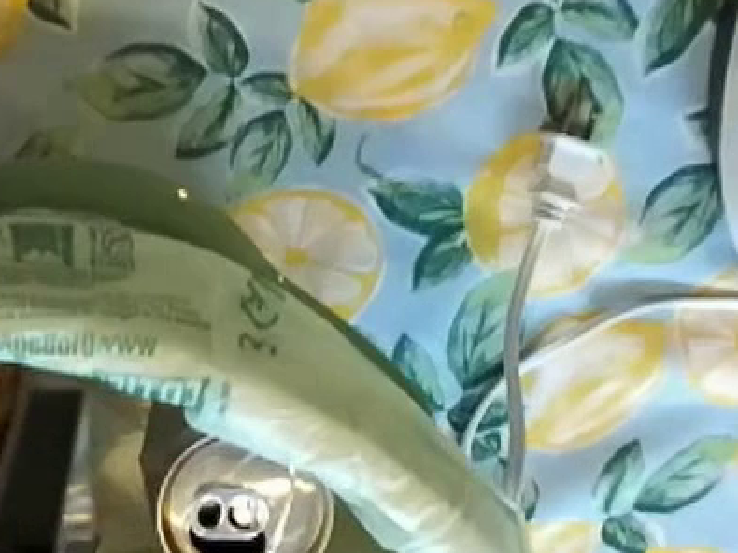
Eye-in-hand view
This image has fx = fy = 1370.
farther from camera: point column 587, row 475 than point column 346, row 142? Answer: yes
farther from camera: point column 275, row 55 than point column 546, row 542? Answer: no
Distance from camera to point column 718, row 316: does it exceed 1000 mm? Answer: no
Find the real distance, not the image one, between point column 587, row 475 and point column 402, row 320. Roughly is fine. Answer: 128 mm
